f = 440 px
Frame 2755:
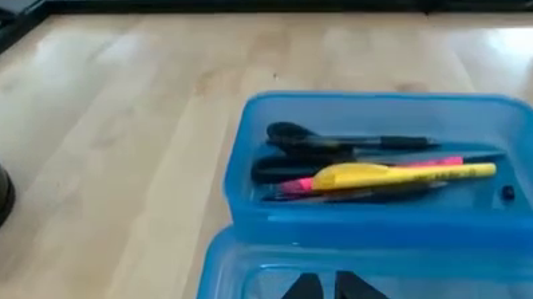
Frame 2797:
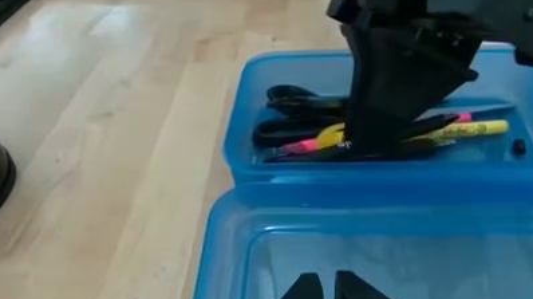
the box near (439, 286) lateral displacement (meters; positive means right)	0.08
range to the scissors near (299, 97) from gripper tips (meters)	0.24
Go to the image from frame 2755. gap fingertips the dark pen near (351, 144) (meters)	0.25
